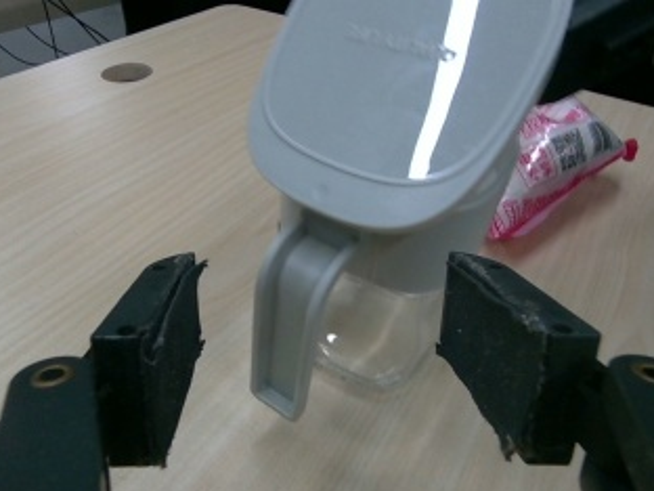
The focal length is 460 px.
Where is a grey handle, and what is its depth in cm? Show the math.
Position in the image: (311, 250)
Edges: (256, 304), (322, 325)
Apparent size = √((322 - 256)² + (325 - 304)²) = 69 px
Physical size ≈ 2.2 cm
Depth = focal length · physical size / apparent size = 460 · 2.2 / 69 = 14.7 cm
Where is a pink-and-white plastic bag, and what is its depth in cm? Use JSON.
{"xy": [571, 145], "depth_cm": 27.3}
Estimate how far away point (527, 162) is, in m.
0.267
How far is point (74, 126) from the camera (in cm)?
36.6
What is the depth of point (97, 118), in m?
0.376
